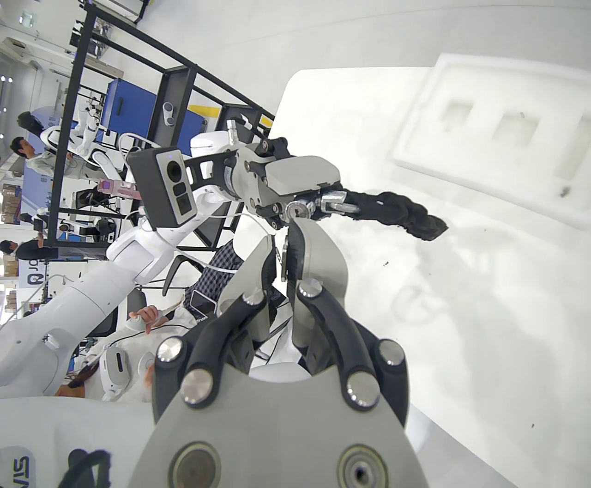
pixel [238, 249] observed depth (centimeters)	76.0
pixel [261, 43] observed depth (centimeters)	178.2
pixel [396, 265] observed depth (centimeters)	43.2
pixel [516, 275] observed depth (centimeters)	31.5
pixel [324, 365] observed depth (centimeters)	7.4
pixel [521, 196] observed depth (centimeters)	29.6
